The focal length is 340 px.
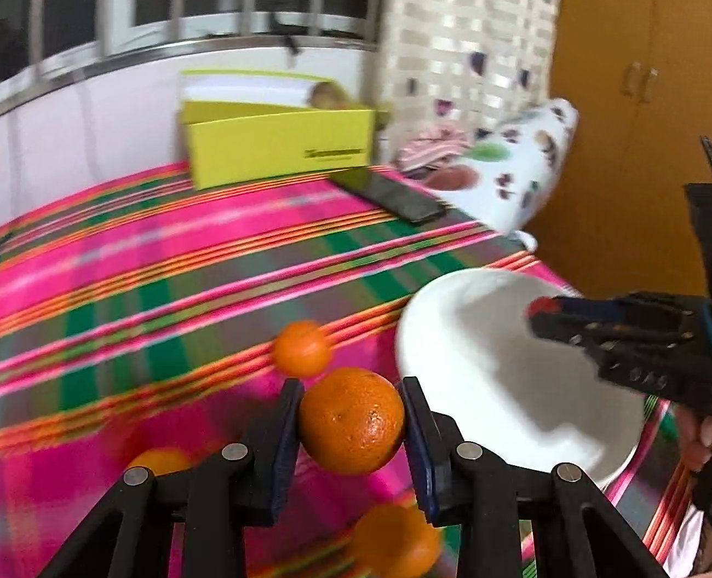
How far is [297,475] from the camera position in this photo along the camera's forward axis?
0.156m

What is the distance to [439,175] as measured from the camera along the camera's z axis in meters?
0.552

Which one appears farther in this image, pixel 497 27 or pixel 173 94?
pixel 497 27

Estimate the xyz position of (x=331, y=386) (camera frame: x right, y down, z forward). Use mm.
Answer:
(-8, 30, 102)

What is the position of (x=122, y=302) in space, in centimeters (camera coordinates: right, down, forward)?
(-19.8, 1.0, 23.8)

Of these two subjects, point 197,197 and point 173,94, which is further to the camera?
point 173,94

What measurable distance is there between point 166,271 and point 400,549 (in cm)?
28.2

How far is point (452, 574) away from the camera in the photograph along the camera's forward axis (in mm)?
117

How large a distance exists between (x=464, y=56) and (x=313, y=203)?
22.47 inches

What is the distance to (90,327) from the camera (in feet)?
0.693

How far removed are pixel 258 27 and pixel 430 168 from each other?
482 millimetres

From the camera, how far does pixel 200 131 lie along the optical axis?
14.33 inches

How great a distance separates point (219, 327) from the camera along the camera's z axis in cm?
23.1

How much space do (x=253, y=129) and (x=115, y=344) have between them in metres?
0.321

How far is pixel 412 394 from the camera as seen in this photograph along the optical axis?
0.351 feet

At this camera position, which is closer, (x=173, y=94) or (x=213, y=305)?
(x=213, y=305)

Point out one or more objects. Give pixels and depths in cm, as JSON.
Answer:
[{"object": "orange", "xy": [351, 420], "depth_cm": 9.2}, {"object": "plaid tablecloth", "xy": [132, 322], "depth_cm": 22.3}]

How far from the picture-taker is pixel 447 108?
0.716 meters
